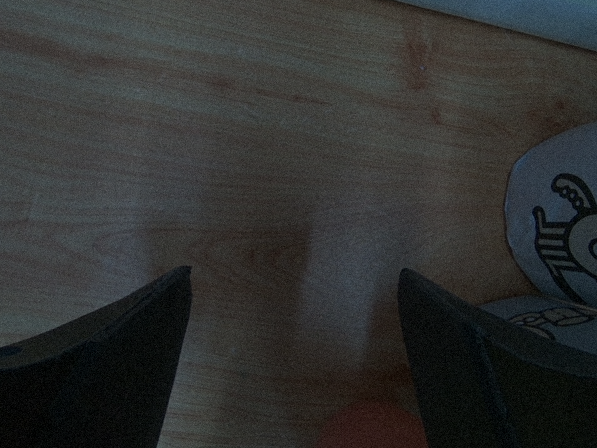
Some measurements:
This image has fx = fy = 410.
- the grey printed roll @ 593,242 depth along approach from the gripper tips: 26 millimeters.
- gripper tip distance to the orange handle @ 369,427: 104 millimeters.
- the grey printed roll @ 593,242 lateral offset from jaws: Right: 129 millimeters.
